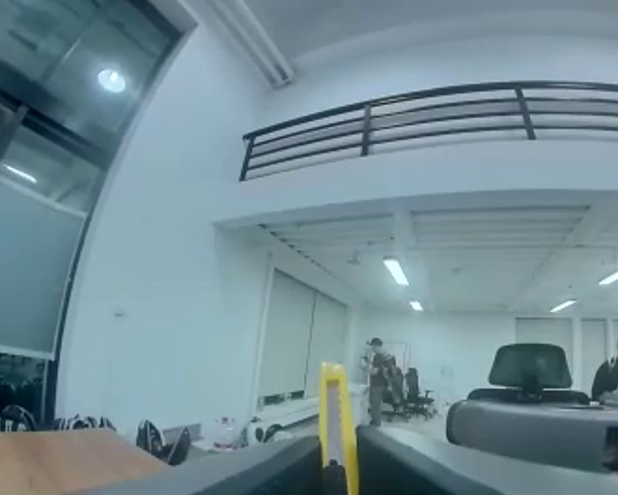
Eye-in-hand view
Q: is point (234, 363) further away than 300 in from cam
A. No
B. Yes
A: A.
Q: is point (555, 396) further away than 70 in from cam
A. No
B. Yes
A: A.
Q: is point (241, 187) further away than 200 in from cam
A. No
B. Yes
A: A.
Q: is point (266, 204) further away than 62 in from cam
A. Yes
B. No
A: A.
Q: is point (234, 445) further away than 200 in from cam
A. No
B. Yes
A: A.
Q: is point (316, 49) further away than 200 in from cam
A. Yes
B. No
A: B.
